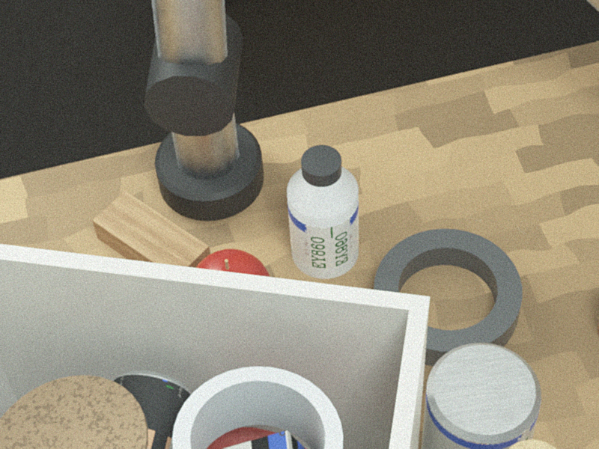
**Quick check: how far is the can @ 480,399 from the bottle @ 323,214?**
0.201 meters

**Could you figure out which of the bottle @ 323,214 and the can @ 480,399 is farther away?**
the bottle

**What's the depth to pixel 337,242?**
0.957 meters

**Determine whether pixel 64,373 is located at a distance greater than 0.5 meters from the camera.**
yes

